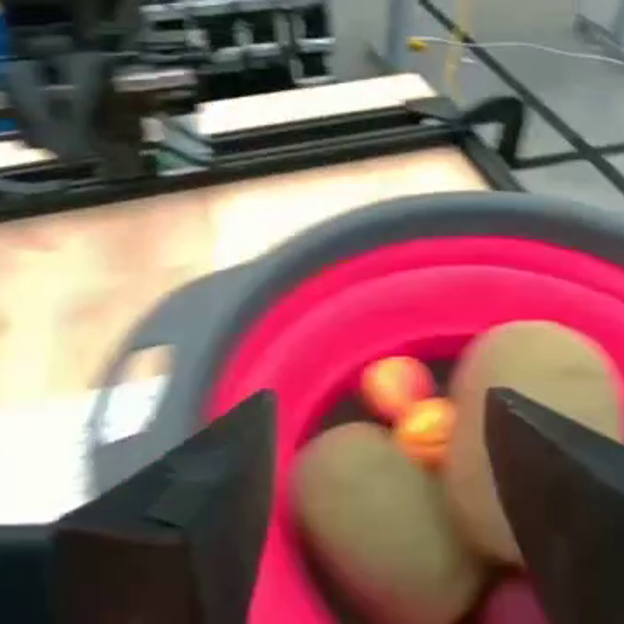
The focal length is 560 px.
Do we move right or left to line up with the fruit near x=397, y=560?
Right.
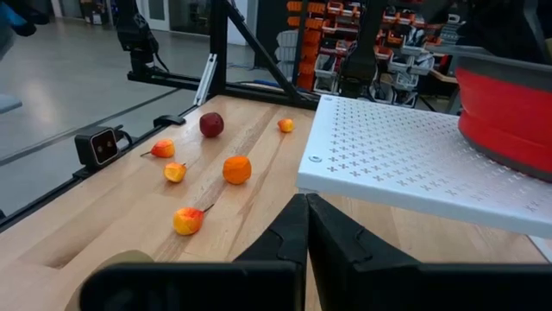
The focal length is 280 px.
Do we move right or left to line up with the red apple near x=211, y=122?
Left.
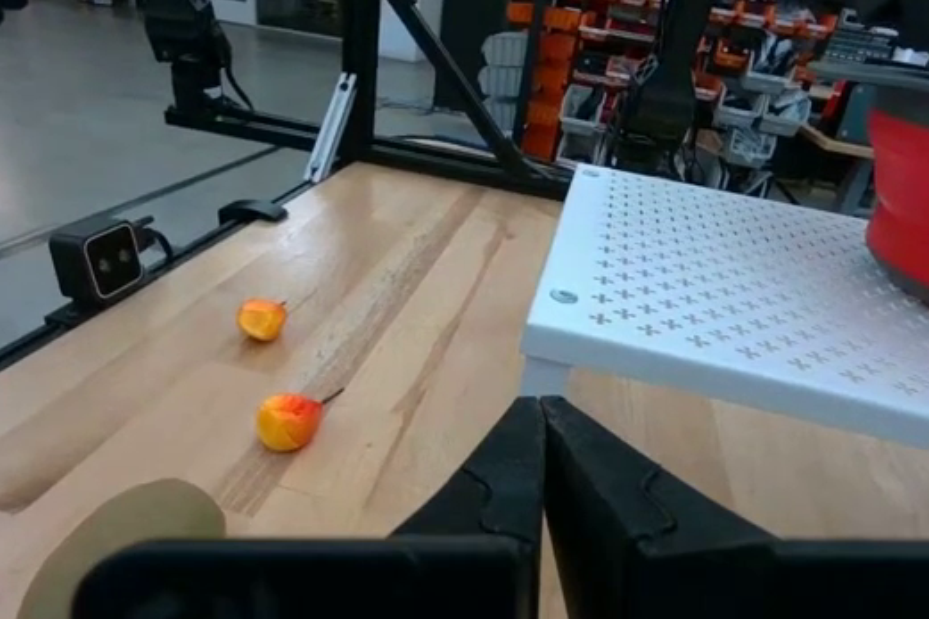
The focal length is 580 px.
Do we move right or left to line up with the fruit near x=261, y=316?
Left.
